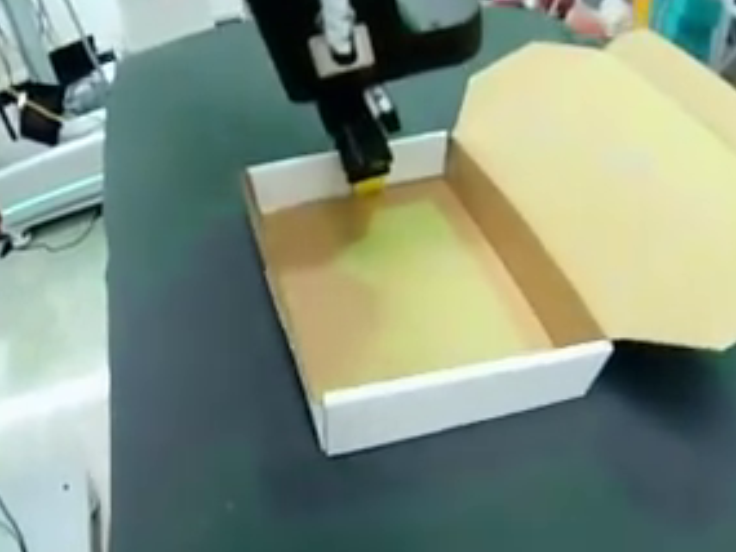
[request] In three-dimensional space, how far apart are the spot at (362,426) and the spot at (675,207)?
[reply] That's roughly 19.9 centimeters.
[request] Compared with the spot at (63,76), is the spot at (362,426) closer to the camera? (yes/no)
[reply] yes
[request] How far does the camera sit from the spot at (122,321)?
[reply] 30.2 centimeters, roughly.
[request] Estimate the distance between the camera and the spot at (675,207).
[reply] Roughly 25.3 centimeters.
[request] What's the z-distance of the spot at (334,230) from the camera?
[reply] About 35.3 centimeters from the camera.
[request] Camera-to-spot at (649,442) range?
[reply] Somewhere near 24.8 centimeters.
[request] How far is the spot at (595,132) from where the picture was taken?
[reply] About 29.8 centimeters from the camera.
